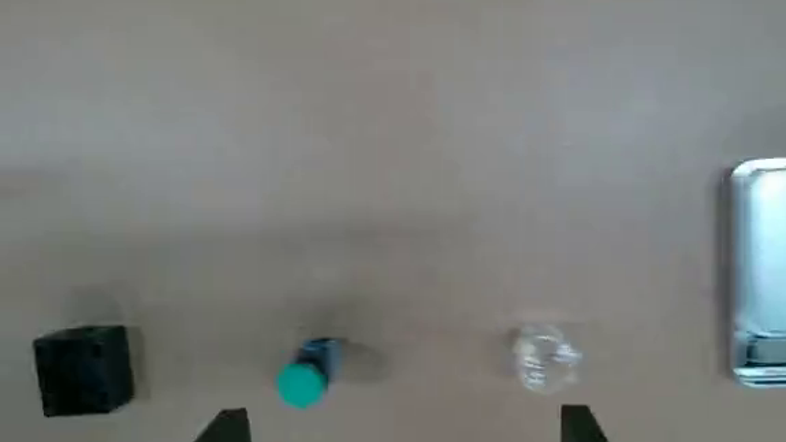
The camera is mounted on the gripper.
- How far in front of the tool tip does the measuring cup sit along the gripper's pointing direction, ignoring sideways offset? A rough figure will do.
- 0.33 metres
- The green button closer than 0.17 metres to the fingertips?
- no
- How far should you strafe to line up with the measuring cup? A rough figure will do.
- right: 0.11 metres
